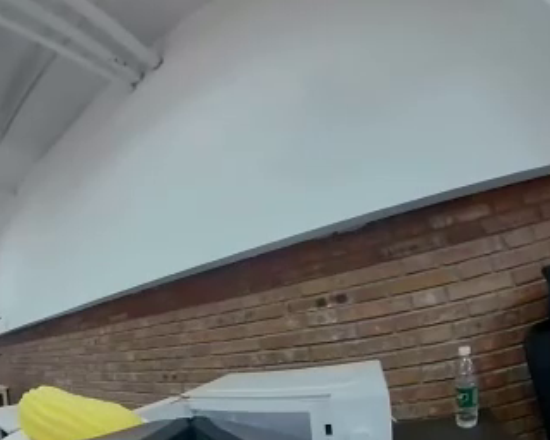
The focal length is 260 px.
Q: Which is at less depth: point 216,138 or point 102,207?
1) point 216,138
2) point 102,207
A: 1)
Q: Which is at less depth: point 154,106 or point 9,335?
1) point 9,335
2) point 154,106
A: 2)
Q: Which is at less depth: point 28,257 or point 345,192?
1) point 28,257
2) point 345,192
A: 2)
